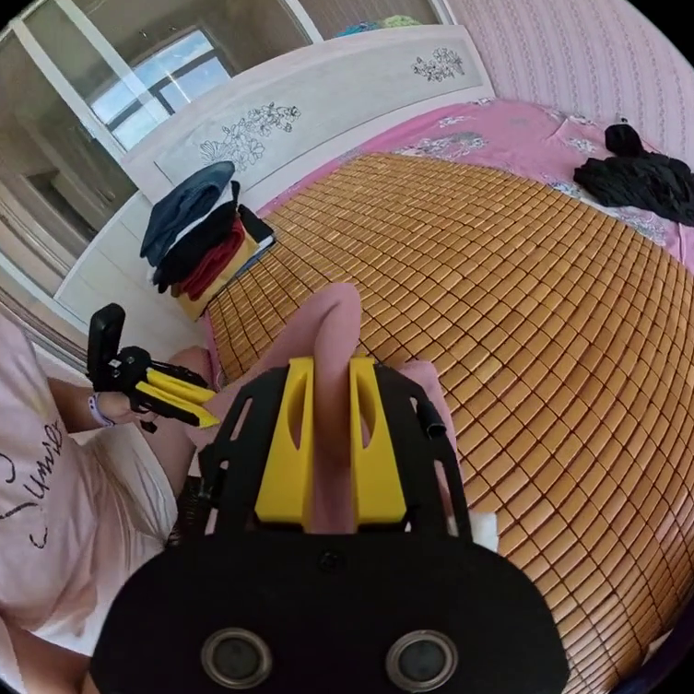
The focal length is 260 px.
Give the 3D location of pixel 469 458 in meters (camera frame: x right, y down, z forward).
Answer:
(0.143, 0.127, 0.265)

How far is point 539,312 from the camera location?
32.5 cm

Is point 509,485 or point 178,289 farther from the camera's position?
point 178,289

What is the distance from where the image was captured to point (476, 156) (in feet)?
2.11

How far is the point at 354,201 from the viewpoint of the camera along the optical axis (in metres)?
0.70

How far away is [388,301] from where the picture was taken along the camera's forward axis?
43.7 centimetres

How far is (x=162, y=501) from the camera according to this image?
0.33 m

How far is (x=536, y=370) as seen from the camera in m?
0.29

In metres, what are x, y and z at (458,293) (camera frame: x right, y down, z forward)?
(0.181, -0.087, 0.395)

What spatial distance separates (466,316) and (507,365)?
9.7 cm

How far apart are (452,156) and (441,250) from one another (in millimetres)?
535

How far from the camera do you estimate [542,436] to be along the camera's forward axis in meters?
0.25

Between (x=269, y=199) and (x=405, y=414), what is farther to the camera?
(x=269, y=199)

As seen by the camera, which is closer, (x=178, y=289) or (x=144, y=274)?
(x=178, y=289)

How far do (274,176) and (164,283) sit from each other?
61.9cm

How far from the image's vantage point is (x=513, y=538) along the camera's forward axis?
0.650 feet

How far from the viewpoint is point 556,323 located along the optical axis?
0.31 m

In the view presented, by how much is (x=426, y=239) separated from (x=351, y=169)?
61.0 cm

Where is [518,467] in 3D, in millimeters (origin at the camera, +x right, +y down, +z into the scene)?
(197, 133, 238)

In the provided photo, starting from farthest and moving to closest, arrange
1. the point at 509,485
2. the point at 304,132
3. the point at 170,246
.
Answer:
1. the point at 304,132
2. the point at 170,246
3. the point at 509,485

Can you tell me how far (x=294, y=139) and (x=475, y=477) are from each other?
1.20 meters

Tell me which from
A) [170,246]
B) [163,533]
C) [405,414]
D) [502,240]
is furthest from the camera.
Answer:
[170,246]

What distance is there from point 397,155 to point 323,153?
32.5cm
